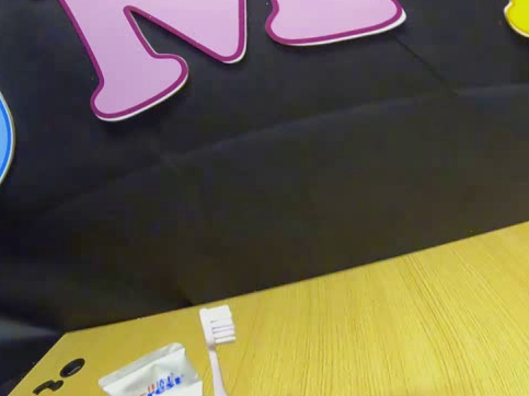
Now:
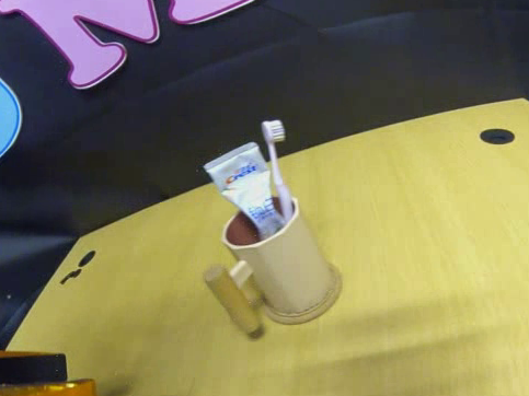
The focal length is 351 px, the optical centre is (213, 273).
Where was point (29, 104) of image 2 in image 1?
[25, 134]
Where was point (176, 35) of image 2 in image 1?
[269, 59]
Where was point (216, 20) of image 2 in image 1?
[331, 47]
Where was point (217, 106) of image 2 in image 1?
[298, 184]
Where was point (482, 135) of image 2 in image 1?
out of view
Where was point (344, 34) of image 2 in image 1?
[479, 102]
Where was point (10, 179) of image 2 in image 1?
out of view
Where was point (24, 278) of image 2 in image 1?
out of view
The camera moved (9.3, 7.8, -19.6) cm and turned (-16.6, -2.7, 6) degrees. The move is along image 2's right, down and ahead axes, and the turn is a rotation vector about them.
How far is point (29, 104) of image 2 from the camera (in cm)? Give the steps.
Match in image 1: (25, 134)
Lens distortion: too large to triangulate
Estimated depth ≈ 49.9 cm
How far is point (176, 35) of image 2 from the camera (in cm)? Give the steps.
Match in image 1: (269, 59)
Lens distortion: too large to triangulate
Estimated depth ≈ 40.4 cm
